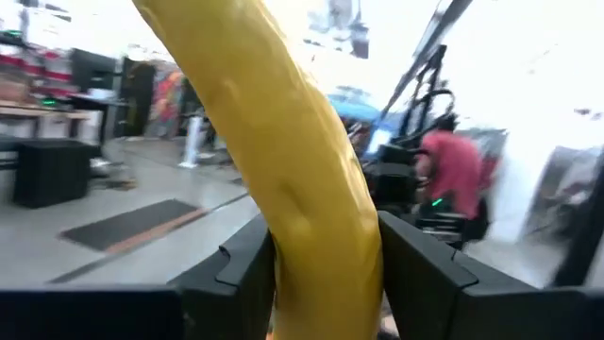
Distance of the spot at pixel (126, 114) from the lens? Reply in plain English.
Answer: The estimated depth of the spot at pixel (126, 114) from the camera is 416 centimeters.
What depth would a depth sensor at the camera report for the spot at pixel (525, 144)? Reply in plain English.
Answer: The camera is separated from the spot at pixel (525, 144) by 445 centimeters.
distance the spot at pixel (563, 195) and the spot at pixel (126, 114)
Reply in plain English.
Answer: The spot at pixel (126, 114) lies at a distance from the spot at pixel (563, 195) of about 641 centimeters.
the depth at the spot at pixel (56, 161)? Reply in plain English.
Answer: The spot at pixel (56, 161) lies at roughly 274 centimeters from the camera.
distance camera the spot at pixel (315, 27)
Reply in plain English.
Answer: The picture puts the spot at pixel (315, 27) at a depth of 474 centimeters.
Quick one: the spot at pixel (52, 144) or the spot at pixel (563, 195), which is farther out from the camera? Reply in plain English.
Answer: Between the spot at pixel (563, 195) and the spot at pixel (52, 144), the greater distance from the camera belongs to the spot at pixel (563, 195).
